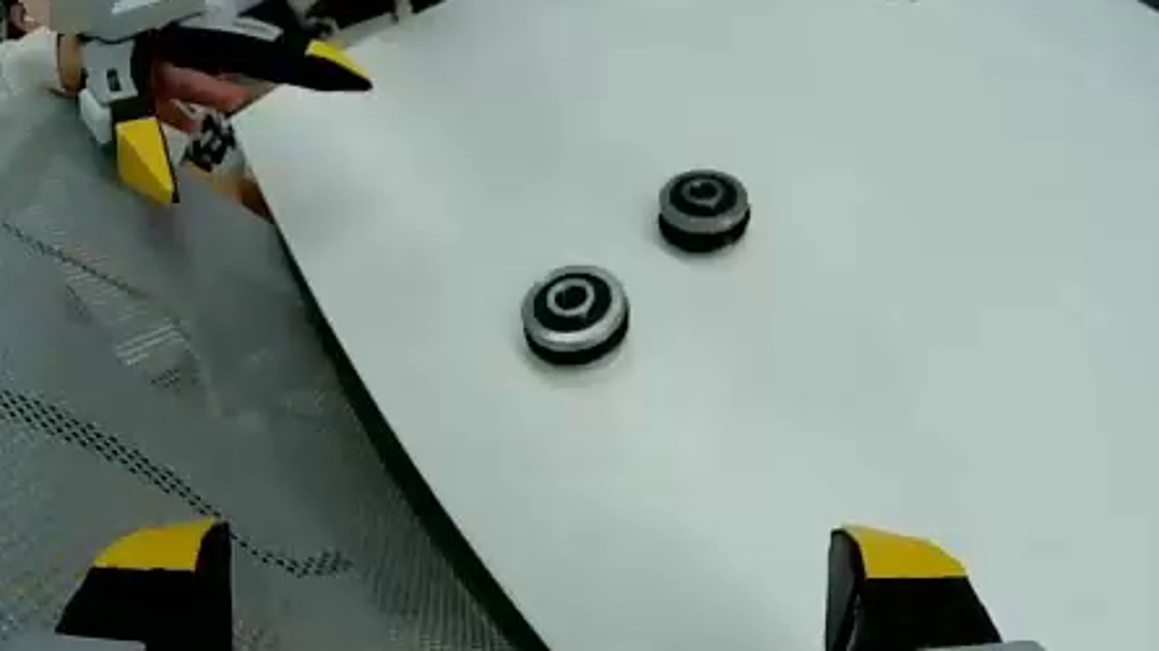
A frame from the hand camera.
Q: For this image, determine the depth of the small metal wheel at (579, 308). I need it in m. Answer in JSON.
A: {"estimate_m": 0.211}
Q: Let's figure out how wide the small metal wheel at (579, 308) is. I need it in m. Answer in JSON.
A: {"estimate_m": 0.042}
